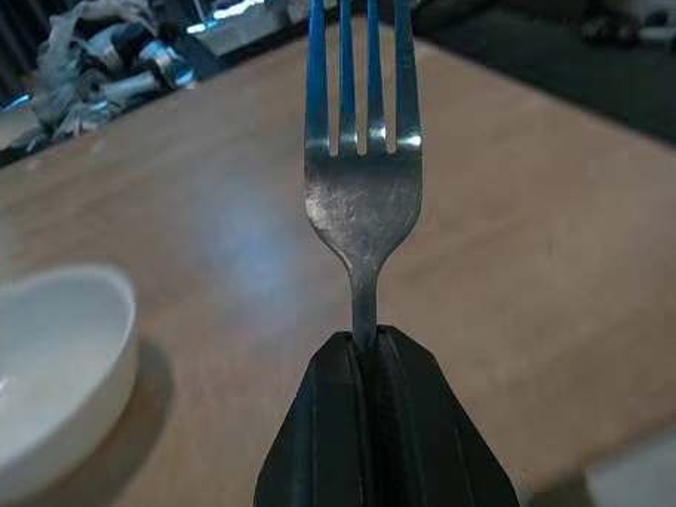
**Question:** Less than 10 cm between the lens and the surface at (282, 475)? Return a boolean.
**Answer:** true

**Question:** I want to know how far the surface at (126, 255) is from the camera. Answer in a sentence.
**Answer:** In this image, the depth of the surface at (126, 255) is roughly 41.4 cm.

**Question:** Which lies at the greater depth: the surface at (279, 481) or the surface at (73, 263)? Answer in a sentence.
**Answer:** Out of the surface at (279, 481) and the surface at (73, 263), the one further from the camera is the surface at (73, 263).

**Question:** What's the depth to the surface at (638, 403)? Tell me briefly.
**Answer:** The surface at (638, 403) is at a depth of 22.1 cm.

